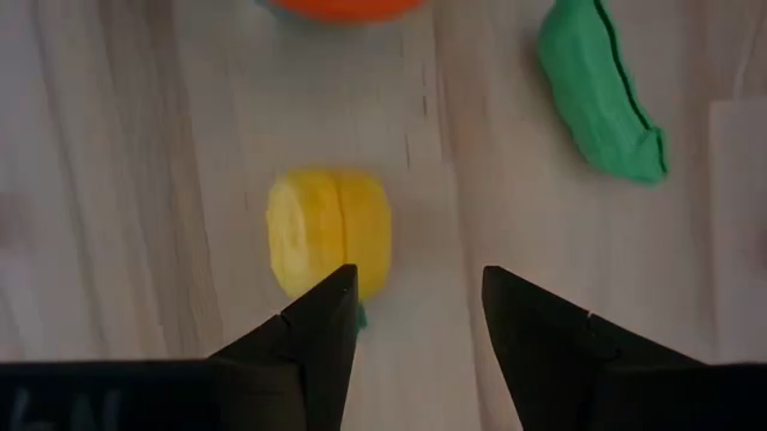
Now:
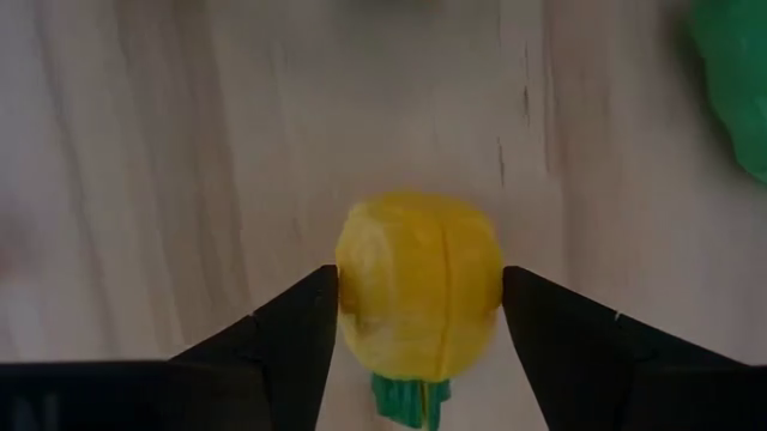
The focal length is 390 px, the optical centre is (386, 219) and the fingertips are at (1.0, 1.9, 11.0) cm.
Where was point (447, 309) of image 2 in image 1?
[345, 250]
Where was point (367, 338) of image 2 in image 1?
[291, 279]
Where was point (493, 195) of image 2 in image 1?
[403, 179]
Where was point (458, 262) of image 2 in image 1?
[352, 215]
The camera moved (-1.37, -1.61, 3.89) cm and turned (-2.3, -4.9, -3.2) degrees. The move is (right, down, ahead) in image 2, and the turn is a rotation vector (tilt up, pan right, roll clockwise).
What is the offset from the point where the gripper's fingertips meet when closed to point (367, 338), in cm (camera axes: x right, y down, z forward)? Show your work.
Match in image 1: (291, 279)
Lens distortion: small
With the camera's turn undone = (291, 279) rotated by (2.3, 4.9, 3.2) degrees = (323, 258)
Parallax in y = 258 - 338 = -80 px
Pixels from centre = 258 - 219 = 39 px
Depth = (focal length * move down - pixels from centre * move ahead) / parallax = (390 * (-1.61) - 39 * 3.89) / (-80) = (-627.9 - 151.71) / (-80) = -779.61 / (-80) = 9.7 cm
Right of the camera = (x - centre x) * depth / focal length = (367 - 386) * 9.7 / 390 = -0.5 cm
Down from the camera = (y - centre y) * depth / focal length = (338 - 219) * 9.7 / 390 = 3.0 cm
From the fingertips = (right, down, depth) - fingertips = (-0.5, 3.0, 9.7) - (1.0, 1.9, 11.0) = (-1.5, 1.1, -1.3) cm
If I closed now, would that point be between the fingertips? yes
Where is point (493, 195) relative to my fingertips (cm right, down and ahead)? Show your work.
Match in image 1: (403, 179)
Lens distortion: small
With the camera's turn undone = (403, 179) rotated by (2.3, 4.9, 3.2) degrees = (439, 165)
Parallax in x = 439 - 493 = -54 px
Pixels from centre = 439 - 386 = 53 px
Depth = (focal length * move right - pixels from centre * move ahead) / parallax = (390 * (-1.37) - 53 * 3.89) / (-54) = (-534.3 - 206.17) / (-54) = -740.47 / (-54) = 13.7 cm
Right of the camera = (x - centre x) * depth / focal length = (493 - 386) * 13.7 / 390 = 3.8 cm
Down from the camera = (y - centre y) * depth / focal length = (195 - 219) * 13.7 / 390 = -0.8 cm
From the fingertips = (right, down, depth) - fingertips = (3.8, -0.8, 13.7) - (1.0, 1.9, 11.0) = (2.8, -2.7, 2.7) cm
If I closed now, would that point be between the fingertips? no
